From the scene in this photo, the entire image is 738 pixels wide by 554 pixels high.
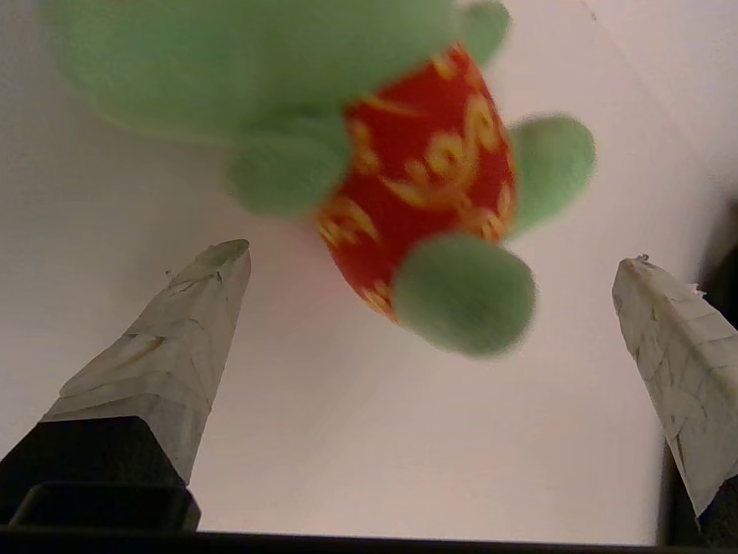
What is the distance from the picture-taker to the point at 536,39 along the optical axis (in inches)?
11.82

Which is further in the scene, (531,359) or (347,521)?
(531,359)

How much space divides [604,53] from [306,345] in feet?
1.032

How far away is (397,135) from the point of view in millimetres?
148

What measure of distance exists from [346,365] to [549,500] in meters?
0.156

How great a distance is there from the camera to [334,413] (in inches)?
7.48

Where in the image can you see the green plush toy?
(427, 185)

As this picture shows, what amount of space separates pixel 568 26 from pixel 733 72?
5.08 inches

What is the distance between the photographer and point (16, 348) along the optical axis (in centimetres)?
13.3

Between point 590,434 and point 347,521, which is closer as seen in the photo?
point 347,521

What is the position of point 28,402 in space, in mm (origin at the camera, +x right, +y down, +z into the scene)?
(-89, 33, 134)

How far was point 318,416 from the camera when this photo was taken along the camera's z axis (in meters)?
0.186

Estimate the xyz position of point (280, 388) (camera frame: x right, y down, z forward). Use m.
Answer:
(-0.031, 0.039, 0.177)

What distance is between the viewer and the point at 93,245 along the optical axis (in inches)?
5.75

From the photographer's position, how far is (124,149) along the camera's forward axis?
15.4 cm

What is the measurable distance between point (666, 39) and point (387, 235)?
312mm

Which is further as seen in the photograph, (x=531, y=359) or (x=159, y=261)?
(x=531, y=359)

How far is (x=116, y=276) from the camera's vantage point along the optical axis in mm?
149
